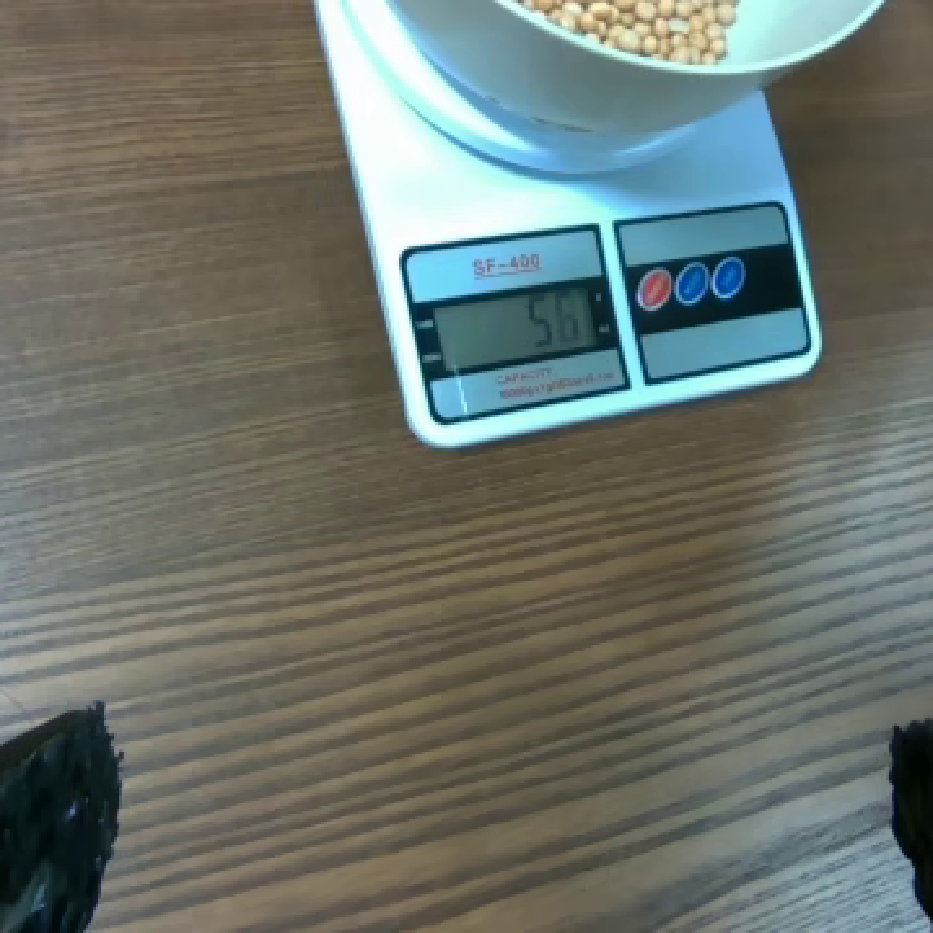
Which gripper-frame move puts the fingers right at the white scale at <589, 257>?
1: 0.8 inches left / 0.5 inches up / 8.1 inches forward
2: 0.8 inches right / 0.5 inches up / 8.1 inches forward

2

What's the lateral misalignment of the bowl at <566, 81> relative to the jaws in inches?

0.4 inches right

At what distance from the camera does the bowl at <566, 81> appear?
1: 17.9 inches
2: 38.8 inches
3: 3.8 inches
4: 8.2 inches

4

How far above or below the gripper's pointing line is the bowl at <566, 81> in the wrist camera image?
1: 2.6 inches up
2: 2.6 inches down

1

